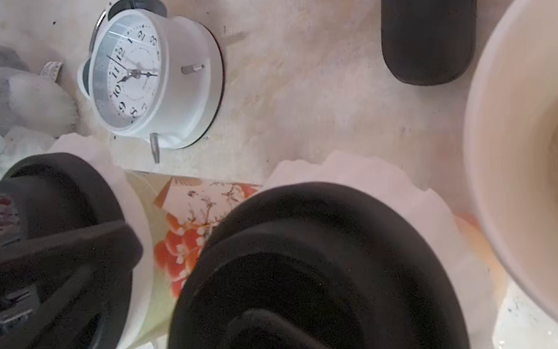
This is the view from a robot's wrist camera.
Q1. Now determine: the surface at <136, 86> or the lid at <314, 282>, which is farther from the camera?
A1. the surface at <136, 86>

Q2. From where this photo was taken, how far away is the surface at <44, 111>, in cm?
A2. 52.2 centimetres

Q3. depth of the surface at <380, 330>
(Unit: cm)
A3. 8.5 centimetres

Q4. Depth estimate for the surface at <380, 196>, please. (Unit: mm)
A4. 102 millimetres

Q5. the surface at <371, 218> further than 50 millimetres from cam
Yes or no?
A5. yes

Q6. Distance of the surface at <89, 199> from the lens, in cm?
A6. 18.5 centimetres

